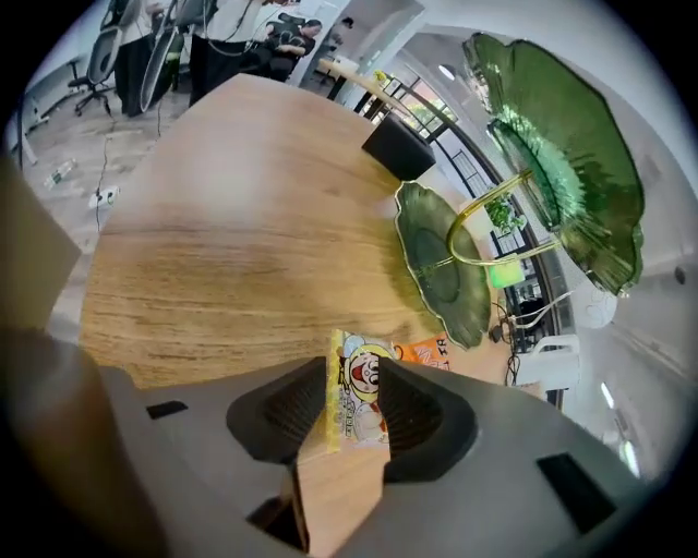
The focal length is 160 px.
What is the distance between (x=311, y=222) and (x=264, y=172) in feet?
0.229

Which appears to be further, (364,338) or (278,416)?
(364,338)

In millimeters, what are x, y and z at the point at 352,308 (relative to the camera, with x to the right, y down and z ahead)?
(3, 25, 139)

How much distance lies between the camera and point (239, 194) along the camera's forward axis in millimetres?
113

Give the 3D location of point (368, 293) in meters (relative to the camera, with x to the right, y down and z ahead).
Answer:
(0.017, 0.014, 0.152)

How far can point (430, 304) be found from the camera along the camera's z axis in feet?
0.462

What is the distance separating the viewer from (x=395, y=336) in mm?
155

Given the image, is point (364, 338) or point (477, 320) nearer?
point (364, 338)

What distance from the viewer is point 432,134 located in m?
1.121

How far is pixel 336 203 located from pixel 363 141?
0.210 metres

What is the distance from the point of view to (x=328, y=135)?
20.9 cm

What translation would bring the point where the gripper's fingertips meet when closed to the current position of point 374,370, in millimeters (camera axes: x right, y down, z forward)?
(25, 12, 3)

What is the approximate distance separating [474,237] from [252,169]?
0.565 m

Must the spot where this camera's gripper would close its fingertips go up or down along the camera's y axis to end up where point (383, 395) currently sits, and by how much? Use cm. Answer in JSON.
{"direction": "down", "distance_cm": 2.7}

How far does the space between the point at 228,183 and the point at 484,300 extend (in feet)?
1.241

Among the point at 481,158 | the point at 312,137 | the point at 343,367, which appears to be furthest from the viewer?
the point at 481,158

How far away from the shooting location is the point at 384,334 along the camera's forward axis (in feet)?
0.488

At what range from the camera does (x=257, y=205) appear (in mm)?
120

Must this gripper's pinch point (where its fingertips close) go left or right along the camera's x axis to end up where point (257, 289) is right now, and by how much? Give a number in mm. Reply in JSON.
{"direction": "left", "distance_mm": 55}

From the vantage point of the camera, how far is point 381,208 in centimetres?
20.9

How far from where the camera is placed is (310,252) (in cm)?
13.3

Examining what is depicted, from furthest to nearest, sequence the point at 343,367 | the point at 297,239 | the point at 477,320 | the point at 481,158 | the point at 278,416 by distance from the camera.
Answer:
the point at 481,158 > the point at 477,320 > the point at 297,239 > the point at 343,367 > the point at 278,416

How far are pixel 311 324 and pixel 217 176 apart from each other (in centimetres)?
14.9

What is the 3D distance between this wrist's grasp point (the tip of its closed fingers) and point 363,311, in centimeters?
4.9

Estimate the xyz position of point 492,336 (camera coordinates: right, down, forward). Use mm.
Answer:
(342, 137, 313)

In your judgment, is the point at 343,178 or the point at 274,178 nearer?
the point at 274,178

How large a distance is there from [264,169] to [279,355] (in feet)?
0.539
